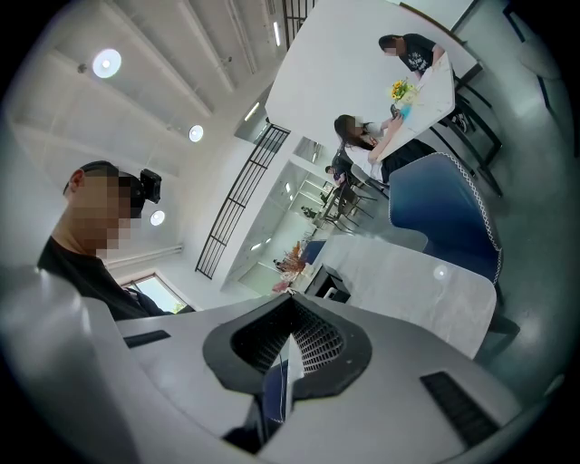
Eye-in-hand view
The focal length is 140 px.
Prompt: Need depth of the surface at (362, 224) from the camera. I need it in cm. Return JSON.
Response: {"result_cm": 229.2}

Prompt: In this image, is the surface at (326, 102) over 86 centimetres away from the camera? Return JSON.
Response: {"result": true}

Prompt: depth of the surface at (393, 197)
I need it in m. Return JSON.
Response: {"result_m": 0.475}

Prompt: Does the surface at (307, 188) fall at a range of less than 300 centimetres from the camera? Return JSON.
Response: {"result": false}

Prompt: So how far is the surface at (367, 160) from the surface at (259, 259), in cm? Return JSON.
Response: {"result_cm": 550.6}

